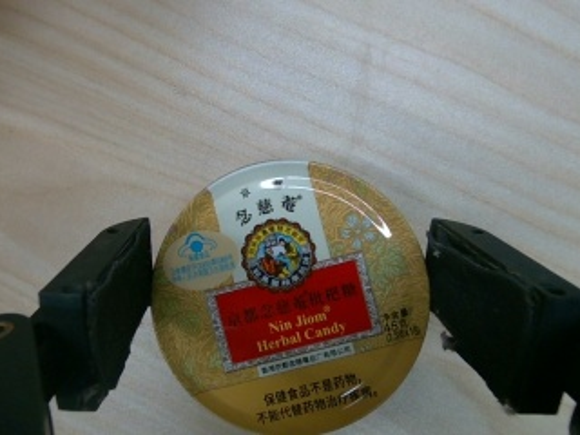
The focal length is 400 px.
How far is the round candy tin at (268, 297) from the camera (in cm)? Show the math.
Actual size ≈ 6.1 cm
Edge pixels: (153, 297), (428, 297)
Apparent size = 428 - 153 = 275 px
Distance from the camera = focal length · actual size / apparent size = 400 · 6.1 / 275 = 8.9 cm
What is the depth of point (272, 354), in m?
0.10
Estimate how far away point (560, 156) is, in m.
0.12
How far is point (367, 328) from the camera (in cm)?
9.8
